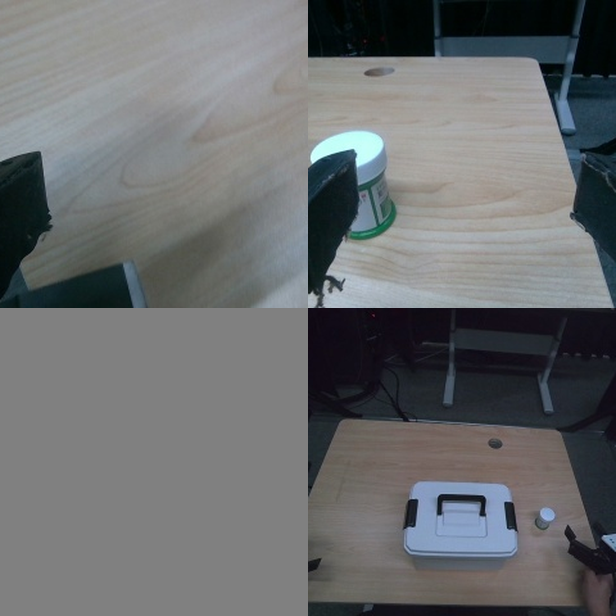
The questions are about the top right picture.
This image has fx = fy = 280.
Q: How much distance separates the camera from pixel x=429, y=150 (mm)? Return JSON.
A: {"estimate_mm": 244}
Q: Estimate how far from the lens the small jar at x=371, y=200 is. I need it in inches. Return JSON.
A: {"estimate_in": 6.1}
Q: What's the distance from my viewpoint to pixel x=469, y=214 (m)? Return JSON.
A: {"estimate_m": 0.182}
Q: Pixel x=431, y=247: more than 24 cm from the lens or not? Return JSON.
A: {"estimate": false}
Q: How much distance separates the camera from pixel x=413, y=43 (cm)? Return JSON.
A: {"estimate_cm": 185.5}
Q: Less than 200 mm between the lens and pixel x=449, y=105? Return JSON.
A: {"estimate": false}
